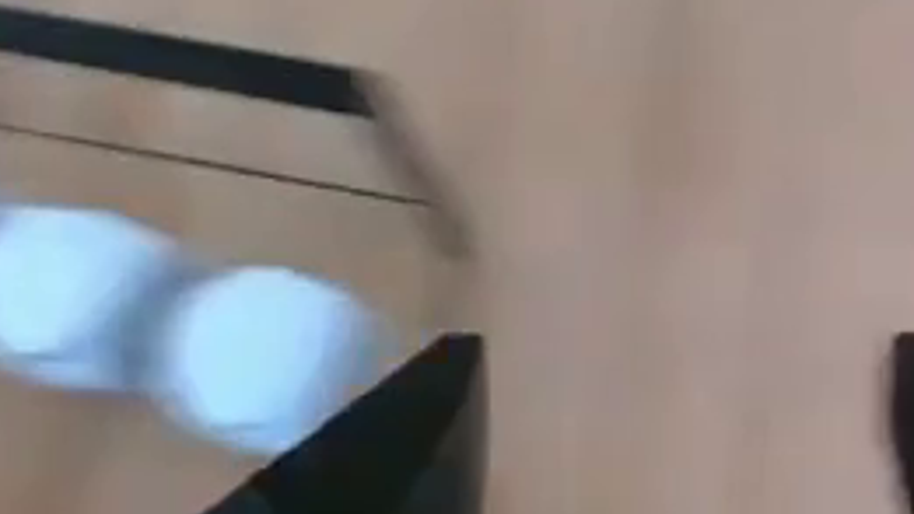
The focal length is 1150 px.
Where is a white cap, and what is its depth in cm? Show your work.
Pixel: (267, 344)
Edge pixels: (234, 447), (292, 271)
Apparent size = √((292 - 234)² + (447 - 271)²) = 185 px
Real size ≈ 4.8 cm
Distance = focal length × real size / apparent size = 1150 × 4.8 / 185 = 29.8 cm
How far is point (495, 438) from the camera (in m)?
0.42
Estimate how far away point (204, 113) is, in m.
0.45
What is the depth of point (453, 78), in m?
0.45
